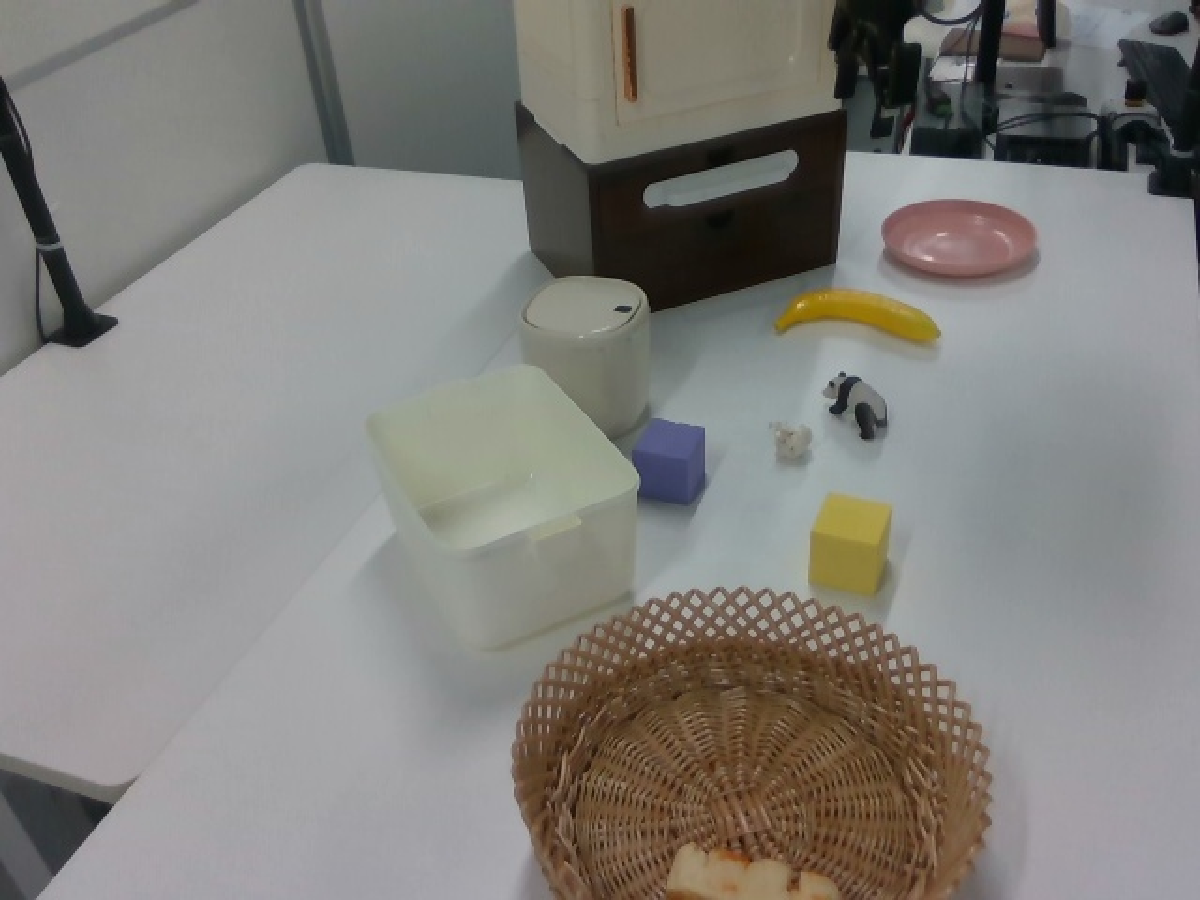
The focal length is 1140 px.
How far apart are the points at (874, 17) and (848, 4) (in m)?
0.032
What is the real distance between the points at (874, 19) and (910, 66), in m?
0.057
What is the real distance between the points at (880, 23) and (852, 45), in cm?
7.2
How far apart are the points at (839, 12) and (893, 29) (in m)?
0.102
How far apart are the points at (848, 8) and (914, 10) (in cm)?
6.3
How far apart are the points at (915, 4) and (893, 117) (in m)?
0.108
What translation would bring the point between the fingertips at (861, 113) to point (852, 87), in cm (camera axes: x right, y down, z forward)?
-0.4, -3.6, 2.5
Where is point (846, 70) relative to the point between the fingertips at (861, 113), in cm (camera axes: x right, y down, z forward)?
-1.4, -4.9, 0.9
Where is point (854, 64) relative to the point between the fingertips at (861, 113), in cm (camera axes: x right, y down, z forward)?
-0.6, -5.5, 0.7
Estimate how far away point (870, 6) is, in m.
1.110
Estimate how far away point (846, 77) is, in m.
1.239
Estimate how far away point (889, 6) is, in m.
1.106
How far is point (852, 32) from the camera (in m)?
1.170
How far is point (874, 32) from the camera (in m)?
1.142
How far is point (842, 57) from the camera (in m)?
1.217
